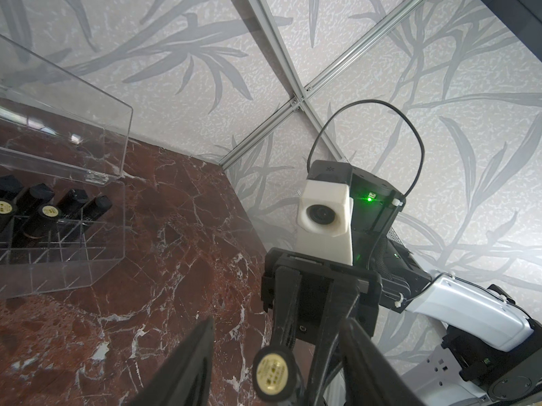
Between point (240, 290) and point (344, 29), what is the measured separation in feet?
2.50

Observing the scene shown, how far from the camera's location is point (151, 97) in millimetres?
527

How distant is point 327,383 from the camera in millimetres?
153

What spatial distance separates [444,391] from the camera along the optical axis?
355mm

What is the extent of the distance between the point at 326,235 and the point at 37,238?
0.29 meters

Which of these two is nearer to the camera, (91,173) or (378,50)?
(91,173)

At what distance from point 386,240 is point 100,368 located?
354 millimetres

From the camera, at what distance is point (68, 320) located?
26.5cm

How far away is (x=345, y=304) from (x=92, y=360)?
0.960 ft

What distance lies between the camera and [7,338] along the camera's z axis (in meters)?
0.22

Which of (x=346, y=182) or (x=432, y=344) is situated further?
(x=432, y=344)

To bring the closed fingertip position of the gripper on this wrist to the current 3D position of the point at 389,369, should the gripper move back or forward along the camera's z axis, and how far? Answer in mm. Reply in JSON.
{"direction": "back", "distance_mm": 31}

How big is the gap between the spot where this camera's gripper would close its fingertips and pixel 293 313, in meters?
0.07

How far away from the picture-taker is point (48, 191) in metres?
0.24

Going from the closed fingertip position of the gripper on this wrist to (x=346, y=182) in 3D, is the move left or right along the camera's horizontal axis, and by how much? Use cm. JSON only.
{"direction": "right", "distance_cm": 5.0}

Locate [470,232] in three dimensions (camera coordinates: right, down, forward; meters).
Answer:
(0.591, 0.083, 0.662)

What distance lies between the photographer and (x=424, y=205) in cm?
70.5

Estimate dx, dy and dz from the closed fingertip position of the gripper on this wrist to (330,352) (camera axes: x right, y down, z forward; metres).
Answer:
(0.035, 0.037, 0.046)

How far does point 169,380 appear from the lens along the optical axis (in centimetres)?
6.4

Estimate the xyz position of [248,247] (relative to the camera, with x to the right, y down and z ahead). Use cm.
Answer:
(-6.9, 12.9, 70.4)

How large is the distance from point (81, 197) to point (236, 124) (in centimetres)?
58.4

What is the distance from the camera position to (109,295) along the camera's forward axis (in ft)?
1.03

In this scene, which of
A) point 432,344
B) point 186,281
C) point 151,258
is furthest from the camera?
point 432,344

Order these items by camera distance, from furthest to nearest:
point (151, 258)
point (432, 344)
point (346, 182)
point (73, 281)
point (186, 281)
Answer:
point (432, 344), point (186, 281), point (151, 258), point (73, 281), point (346, 182)

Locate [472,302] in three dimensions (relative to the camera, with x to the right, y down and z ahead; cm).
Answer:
(25.4, 11.8, 28.2)

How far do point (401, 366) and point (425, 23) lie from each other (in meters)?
1.02

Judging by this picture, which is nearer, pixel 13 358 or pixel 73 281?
pixel 13 358
